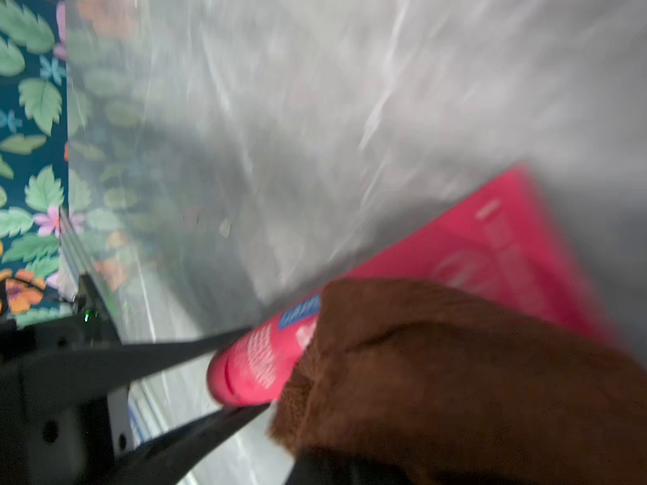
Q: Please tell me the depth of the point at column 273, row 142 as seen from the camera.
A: About 0.130 meters
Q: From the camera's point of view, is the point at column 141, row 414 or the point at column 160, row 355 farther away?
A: The point at column 141, row 414
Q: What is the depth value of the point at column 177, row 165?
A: About 0.199 meters
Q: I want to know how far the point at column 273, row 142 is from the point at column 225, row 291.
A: About 0.091 meters
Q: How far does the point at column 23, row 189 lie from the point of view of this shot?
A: About 0.511 meters
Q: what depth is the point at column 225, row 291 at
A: About 0.171 meters
